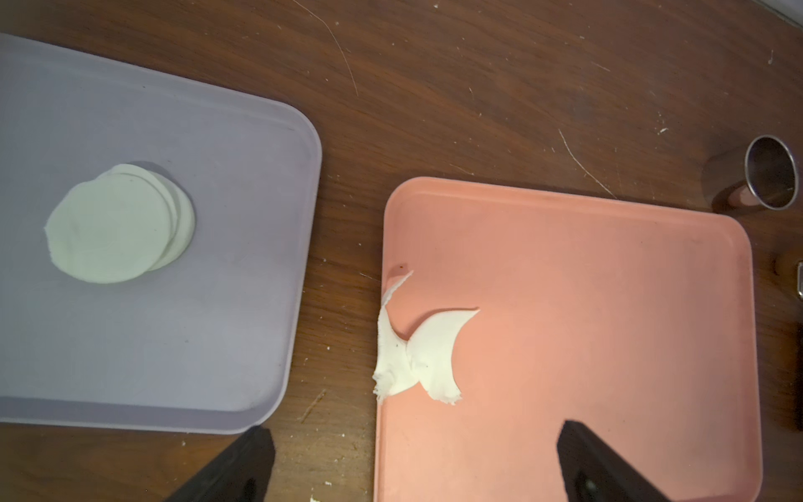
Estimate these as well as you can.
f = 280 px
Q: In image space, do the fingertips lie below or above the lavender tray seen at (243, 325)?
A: below
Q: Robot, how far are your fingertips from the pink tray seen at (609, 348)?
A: 265 millimetres
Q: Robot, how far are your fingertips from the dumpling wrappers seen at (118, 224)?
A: 225 millimetres
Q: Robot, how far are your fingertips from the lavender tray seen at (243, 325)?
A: 159 millimetres
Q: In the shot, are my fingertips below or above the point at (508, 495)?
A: above
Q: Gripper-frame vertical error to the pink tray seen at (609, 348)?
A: down: 97 millimetres
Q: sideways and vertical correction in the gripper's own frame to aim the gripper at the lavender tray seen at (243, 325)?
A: left: 115 millimetres / down: 39 millimetres
